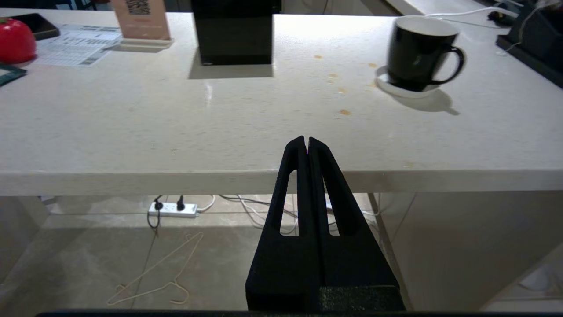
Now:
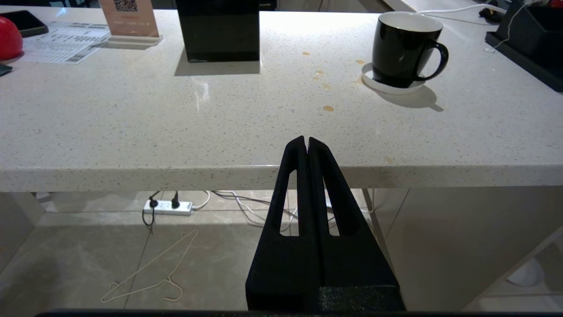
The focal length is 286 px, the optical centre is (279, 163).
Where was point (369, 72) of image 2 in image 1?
[383, 75]
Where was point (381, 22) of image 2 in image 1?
[397, 26]
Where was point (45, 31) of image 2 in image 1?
[57, 33]
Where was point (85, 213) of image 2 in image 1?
[90, 215]
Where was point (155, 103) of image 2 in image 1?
[171, 107]
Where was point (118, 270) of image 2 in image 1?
[124, 272]
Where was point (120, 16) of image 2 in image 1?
[133, 20]
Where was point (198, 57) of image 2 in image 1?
[211, 60]
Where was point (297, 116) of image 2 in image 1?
[313, 120]
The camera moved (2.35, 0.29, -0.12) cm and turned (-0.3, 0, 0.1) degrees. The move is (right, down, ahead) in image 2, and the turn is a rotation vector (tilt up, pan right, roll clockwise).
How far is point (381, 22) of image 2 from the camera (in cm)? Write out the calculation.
In image 1: (397, 26)
Lens distortion: small
Without the rotation = (397, 26) rotated by (0.3, 0, -0.1) degrees = (397, 24)
Disparity in x = 397 - 381 = 16 px
Pixels from centre = 397 - 279 = 118 px
Depth = (focal length * move right - pixels from centre * move ahead) / disparity = (286 * 2.35 - 118 * (-0.12)) / 16 = (672.1 - (-14.16)) / 16 = 686.26 / 16 = 42.9 cm
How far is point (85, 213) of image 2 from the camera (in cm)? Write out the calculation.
In image 1: (90, 215)
Lens distortion: small
Without the rotation = (90, 215) rotated by (0.3, 0, -0.1) degrees = (90, 214)
Disparity in x = 90 - 85 = 5 px, too small to triangulate
Depth by eye: about 130.9 cm
